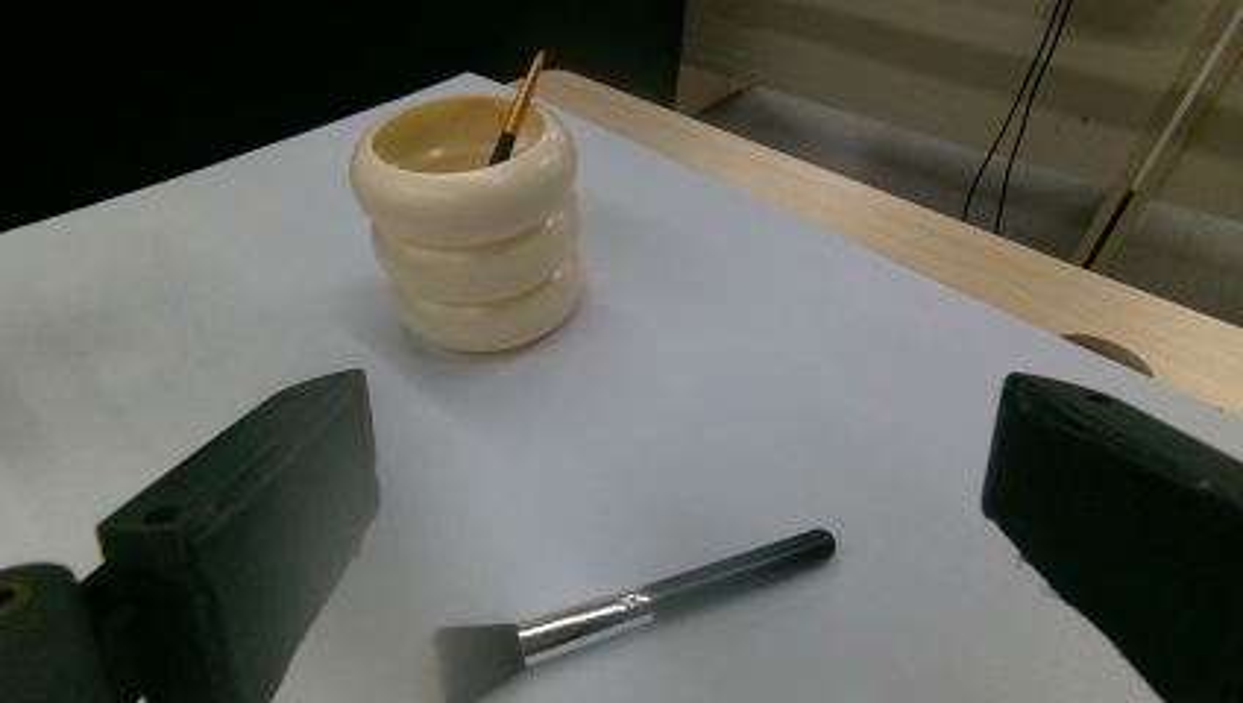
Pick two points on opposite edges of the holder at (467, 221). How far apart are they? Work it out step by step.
Real size ≈ 12.6 cm
Edges: (458, 98), (476, 352)
Apparent size = √((476 − 458)² + (352 − 98)²) = 255 px
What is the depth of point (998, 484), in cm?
8.5
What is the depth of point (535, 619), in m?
0.22
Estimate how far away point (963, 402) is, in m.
0.29
